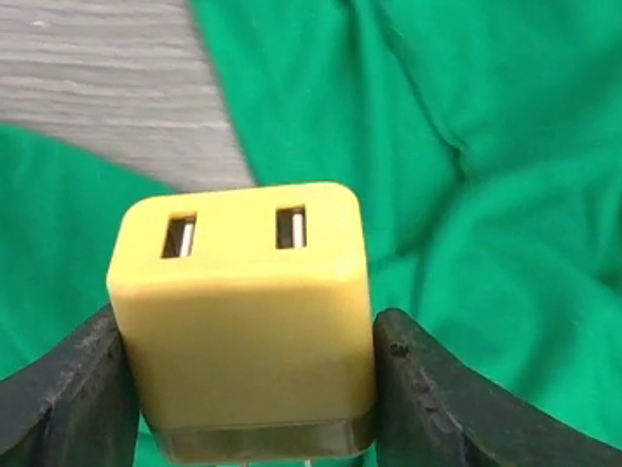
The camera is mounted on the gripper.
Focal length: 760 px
> Less than 9 centimetres from the camera: is that where the spot at pixel (279,232) is?
(1) No
(2) Yes
1
> Is the spot at pixel (128,358) more in the foreground than the spot at pixel (446,196)?
(1) No
(2) Yes
2
> Give an estimate of the distance between the spot at pixel (279,232) and the spot at pixel (419,232).
(1) 21.2 centimetres
(2) 14.3 centimetres
(3) 31.4 centimetres
2
> In this photo, does the spot at pixel (481,426) lie less than 3.9 centimetres from the point the shot was taken from?
(1) No
(2) Yes
1
> Distance of the spot at pixel (544,0) from the lens?
(1) 11.8 centimetres
(2) 54.9 centimetres
(3) 25.5 centimetres
3
> Is the spot at pixel (478,13) in excess of 10 centimetres from the lens?
(1) Yes
(2) No
1
> how far away is the spot at pixel (128,358) from the spot at pixel (544,0)
(1) 19.7 centimetres
(2) 37.2 centimetres
(3) 10.4 centimetres
(4) 70.4 centimetres
1
> Range to the spot at pixel (419,232)?
(1) 44.6 centimetres
(2) 25.6 centimetres
(3) 77.7 centimetres
2
